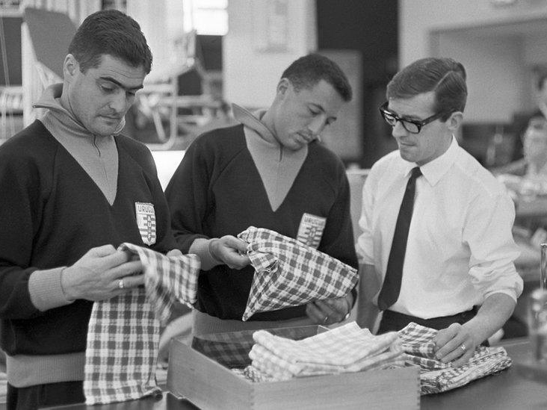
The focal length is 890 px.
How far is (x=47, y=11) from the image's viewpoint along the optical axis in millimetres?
4052

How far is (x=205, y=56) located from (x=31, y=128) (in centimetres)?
749

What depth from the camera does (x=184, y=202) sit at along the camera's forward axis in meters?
2.72

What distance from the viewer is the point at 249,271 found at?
275cm

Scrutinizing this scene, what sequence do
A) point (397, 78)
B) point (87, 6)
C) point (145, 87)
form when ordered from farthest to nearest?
1. point (145, 87)
2. point (87, 6)
3. point (397, 78)

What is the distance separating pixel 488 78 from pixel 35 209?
10581mm

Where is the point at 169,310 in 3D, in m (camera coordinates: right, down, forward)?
(-0.25, 0.25, 2.12)

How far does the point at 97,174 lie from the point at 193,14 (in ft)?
17.6

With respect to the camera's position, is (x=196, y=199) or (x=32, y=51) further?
(x=32, y=51)

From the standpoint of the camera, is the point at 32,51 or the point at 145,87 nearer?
the point at 32,51

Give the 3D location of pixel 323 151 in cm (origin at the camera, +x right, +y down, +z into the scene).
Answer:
(16, -18, 292)

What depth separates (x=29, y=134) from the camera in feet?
7.07

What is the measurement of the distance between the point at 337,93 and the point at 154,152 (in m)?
1.14

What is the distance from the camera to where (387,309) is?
270cm

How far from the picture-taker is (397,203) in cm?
276

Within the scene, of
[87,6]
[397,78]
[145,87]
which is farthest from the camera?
[145,87]

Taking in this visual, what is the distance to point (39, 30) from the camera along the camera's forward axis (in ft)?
13.0

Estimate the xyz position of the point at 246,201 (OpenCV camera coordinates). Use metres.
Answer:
(-0.08, -0.01, 2.73)

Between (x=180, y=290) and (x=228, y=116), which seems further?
(x=228, y=116)

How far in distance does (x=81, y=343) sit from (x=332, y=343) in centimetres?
63

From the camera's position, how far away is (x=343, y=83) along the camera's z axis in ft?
9.01

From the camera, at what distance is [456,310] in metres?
2.59

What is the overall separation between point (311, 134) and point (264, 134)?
160 millimetres
